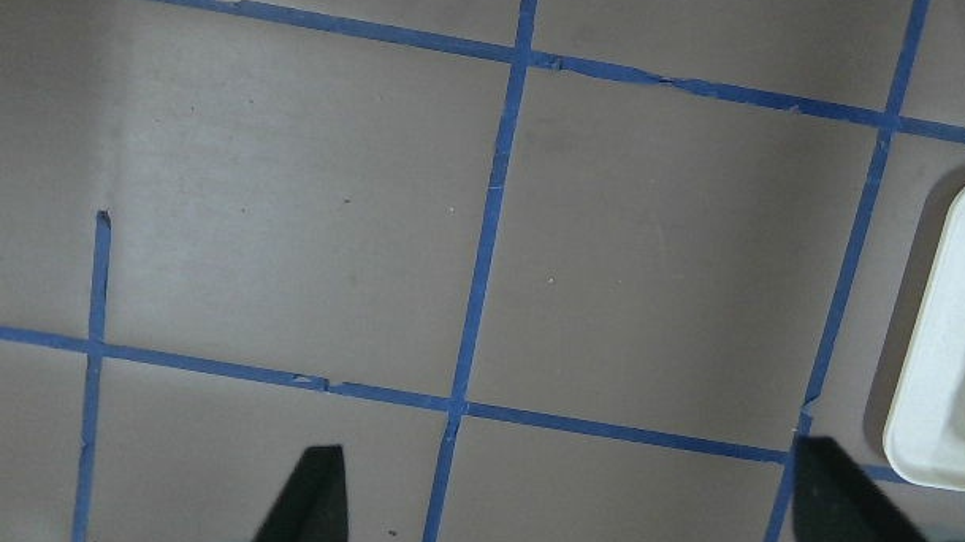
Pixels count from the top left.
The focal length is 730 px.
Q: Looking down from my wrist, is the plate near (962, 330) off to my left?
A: no
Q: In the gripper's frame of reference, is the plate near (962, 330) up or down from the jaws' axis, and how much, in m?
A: down: 0.066 m
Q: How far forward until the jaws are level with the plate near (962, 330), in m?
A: around 0.327 m
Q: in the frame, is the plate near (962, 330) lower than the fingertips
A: no
